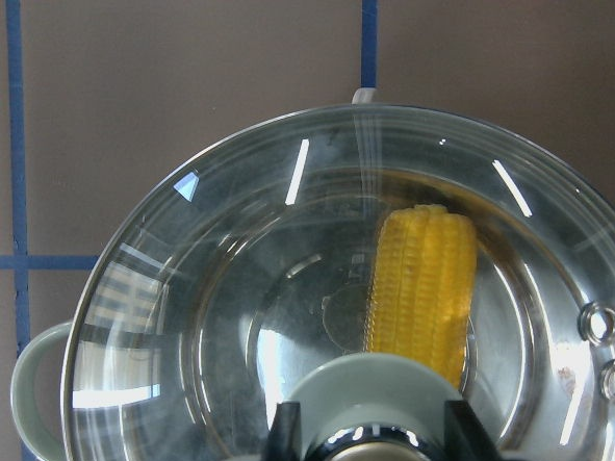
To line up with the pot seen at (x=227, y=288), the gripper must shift left.
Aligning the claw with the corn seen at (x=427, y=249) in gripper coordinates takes 3.1 cm to the right and 5.3 cm up.
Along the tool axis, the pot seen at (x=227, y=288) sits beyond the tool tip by 8.9 cm.
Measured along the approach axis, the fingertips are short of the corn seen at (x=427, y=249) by 7.0 cm.
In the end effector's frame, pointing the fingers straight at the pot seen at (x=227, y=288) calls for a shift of 6.7 cm to the left and 3.1 cm up.
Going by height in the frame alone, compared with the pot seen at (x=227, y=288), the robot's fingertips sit lower.
